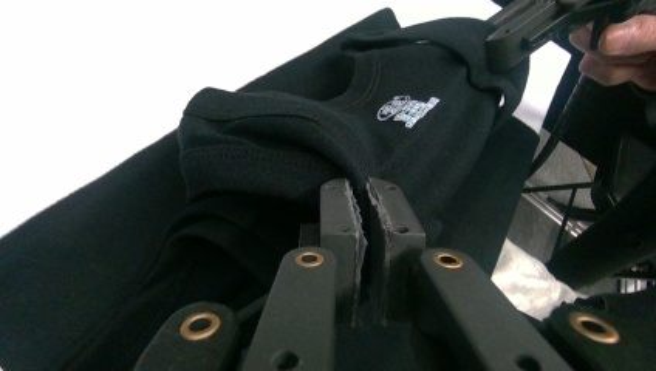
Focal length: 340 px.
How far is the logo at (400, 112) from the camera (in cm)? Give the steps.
True size ≈ 2.7 cm
Opposite edges: (378, 112), (429, 112)
Size in pixels = 429 - 378 = 51 px
Distance = focal length × true size / size in pixels = 340 × 2.7 / 51 = 18.0 cm
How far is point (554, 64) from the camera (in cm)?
43.1
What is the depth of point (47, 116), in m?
0.181
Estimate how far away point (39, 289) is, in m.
0.138
